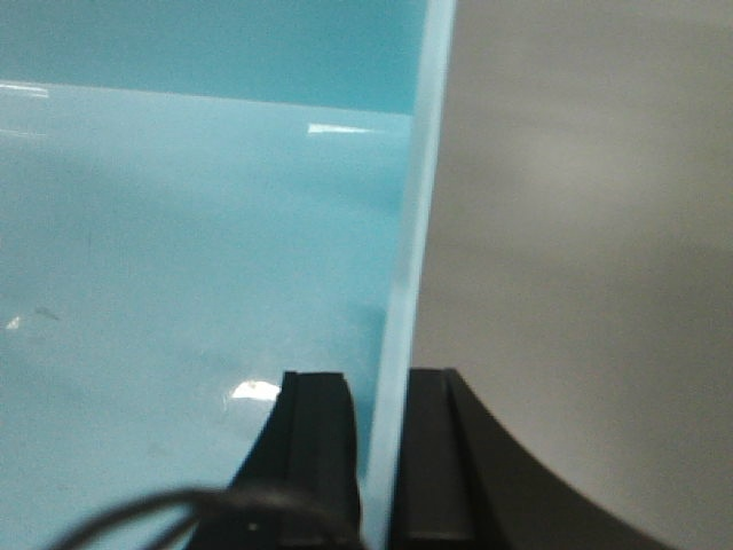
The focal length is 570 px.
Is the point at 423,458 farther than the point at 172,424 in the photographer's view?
No

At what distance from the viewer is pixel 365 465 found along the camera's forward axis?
0.090 metres

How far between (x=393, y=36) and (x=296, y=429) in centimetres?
13.0

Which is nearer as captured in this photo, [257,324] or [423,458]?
[423,458]

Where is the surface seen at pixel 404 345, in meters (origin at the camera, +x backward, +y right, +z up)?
(-0.099, 0.007, -0.016)

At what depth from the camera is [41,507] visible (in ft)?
0.658

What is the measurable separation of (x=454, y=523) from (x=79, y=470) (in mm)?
171

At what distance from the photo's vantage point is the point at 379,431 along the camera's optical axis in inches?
3.54

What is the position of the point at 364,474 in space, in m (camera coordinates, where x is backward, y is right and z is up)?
(-0.087, 0.000, -0.034)

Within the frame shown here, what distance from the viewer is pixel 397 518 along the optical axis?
0.260ft

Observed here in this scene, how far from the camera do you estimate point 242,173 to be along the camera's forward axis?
21.0 centimetres

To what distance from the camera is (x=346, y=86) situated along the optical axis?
0.647ft

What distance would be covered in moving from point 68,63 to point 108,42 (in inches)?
0.87

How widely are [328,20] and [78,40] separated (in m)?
0.096

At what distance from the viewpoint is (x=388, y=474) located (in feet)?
0.280

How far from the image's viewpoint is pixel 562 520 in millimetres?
69

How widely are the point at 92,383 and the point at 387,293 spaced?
0.358 feet

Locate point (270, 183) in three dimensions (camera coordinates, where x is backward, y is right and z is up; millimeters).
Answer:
(-208, -35, 27)

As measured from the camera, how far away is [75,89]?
22.4 centimetres

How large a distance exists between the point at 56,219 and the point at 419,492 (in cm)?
18.8
